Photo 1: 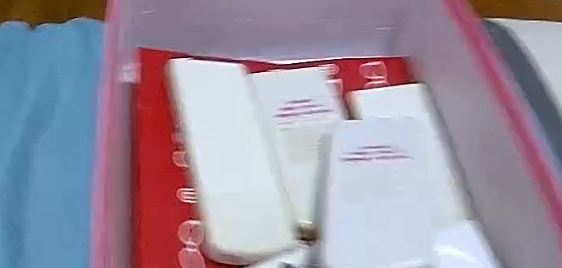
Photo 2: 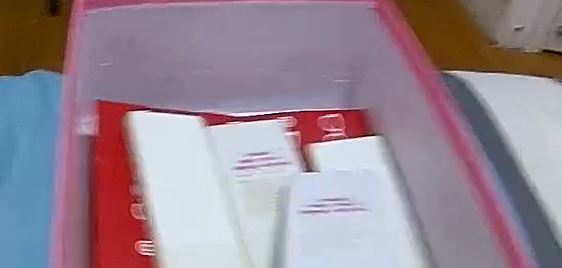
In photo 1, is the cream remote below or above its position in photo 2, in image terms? Above.
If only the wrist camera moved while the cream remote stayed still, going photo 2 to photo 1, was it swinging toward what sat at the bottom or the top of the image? The bottom.
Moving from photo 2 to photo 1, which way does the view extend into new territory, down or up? Down.
